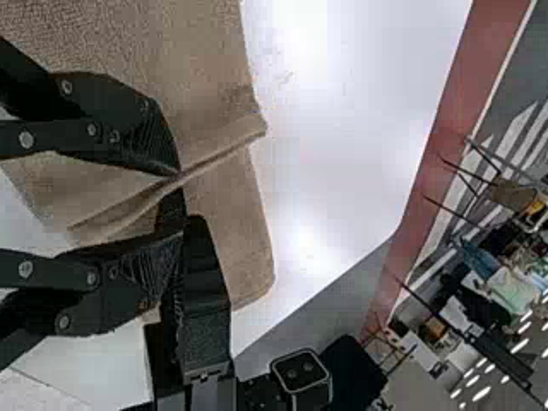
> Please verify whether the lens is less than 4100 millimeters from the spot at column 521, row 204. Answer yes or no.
Yes.
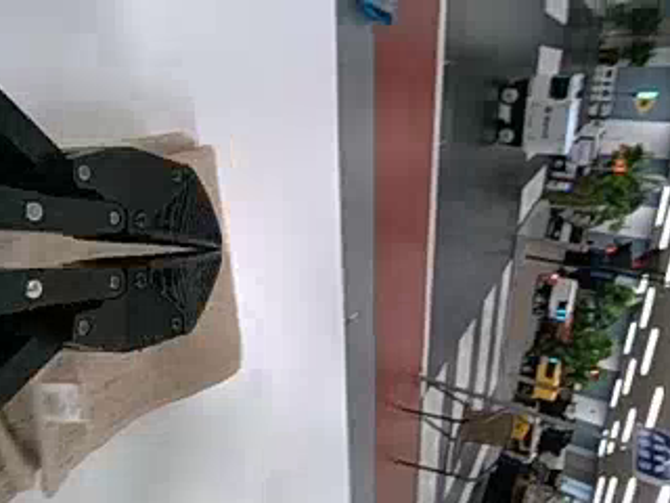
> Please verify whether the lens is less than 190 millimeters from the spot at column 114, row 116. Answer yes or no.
No.
